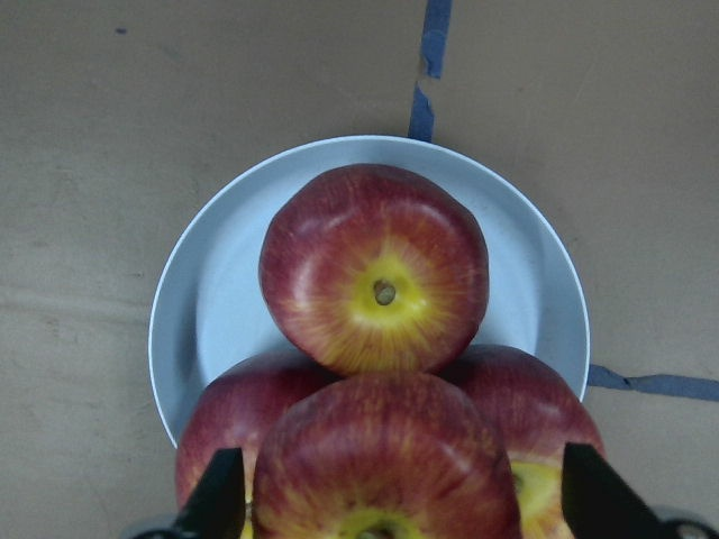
Input: Could you estimate how far pixel (283, 348) is from the camera? Round it.
Output: 22 cm
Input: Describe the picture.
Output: Four red and yellow apples are on or above a round, pale blue-grey plate on a brownish surface with strips of blue tape, with dark gripper fingers at the bottom edge.
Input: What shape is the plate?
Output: Round
Input: Depth-wise, the plate at (215, 304) or pixel (203, 459): which comes first?
Output: pixel (203, 459)
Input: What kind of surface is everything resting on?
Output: A flat, brownish-grey surface with blue tape
